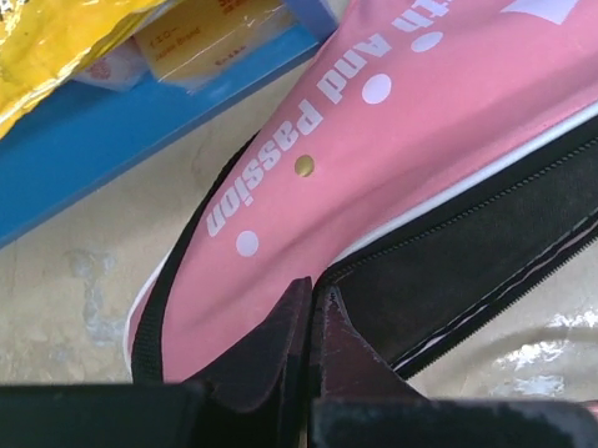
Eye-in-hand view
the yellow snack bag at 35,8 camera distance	4 inches
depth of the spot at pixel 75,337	12 inches
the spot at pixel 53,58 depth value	4 inches
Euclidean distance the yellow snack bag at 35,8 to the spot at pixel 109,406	3 inches
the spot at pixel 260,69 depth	9 inches
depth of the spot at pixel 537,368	8 inches
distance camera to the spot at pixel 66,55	4 inches
